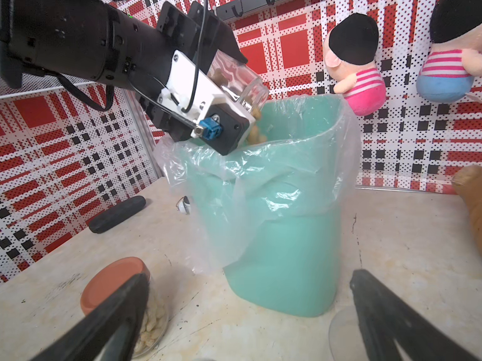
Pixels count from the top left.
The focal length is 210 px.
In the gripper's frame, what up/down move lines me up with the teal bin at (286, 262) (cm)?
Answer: down by 11.7
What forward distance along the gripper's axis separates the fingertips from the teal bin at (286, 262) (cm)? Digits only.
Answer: 11.8
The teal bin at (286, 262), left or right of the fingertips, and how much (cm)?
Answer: right by 4.6
